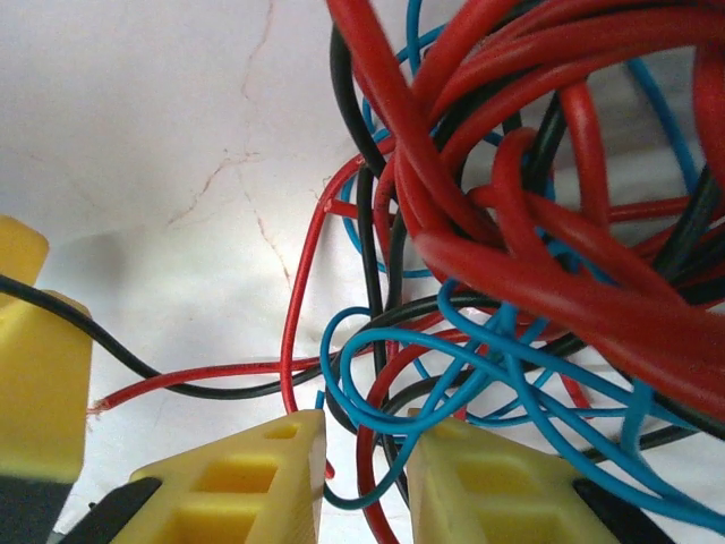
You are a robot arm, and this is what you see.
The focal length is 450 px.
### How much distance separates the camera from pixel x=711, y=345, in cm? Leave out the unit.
3.9

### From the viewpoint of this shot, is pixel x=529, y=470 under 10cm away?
Yep.

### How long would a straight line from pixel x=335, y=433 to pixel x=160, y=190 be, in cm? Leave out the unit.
9.8

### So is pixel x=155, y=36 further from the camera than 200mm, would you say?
Nope.

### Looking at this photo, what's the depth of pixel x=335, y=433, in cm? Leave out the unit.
15.3

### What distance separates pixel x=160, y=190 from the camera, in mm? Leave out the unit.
137

